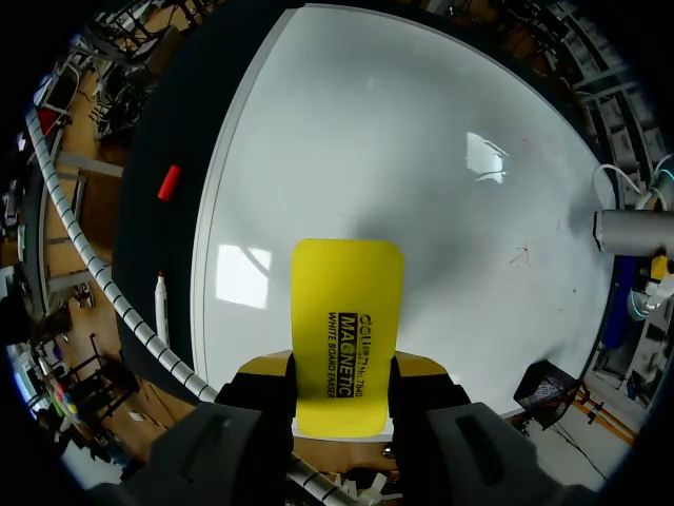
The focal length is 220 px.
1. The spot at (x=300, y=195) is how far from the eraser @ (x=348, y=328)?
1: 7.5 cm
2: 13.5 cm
2: 13.5 cm
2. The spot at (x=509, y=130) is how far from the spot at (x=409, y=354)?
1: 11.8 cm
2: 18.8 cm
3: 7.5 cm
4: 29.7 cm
4: 29.7 cm
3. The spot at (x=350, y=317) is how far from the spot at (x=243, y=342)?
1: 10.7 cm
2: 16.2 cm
2: 16.2 cm
